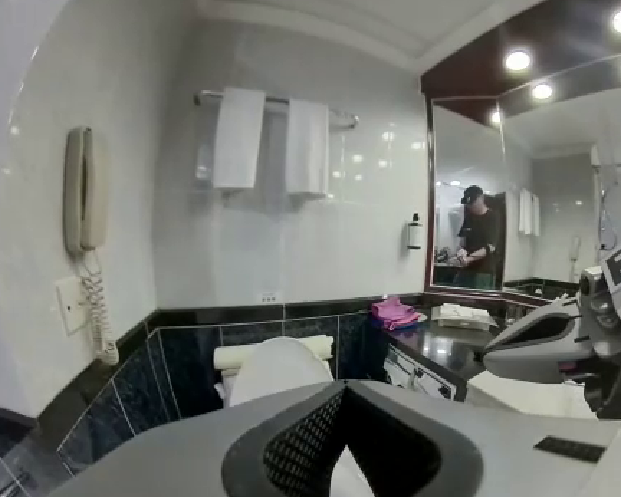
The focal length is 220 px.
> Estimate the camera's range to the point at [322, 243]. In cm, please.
In camera coordinates, the point at [322, 243] has a depth of 83.9 cm.
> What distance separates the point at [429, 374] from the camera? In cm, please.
In this image, the depth of the point at [429, 374] is roughly 51.8 cm.
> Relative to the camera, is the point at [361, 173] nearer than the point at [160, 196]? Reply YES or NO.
NO
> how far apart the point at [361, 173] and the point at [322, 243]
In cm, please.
The actual distance between the point at [361, 173] and the point at [322, 243] is close to 34.1 cm.
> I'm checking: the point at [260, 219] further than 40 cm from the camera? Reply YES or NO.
YES
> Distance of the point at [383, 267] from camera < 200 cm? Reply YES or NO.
YES
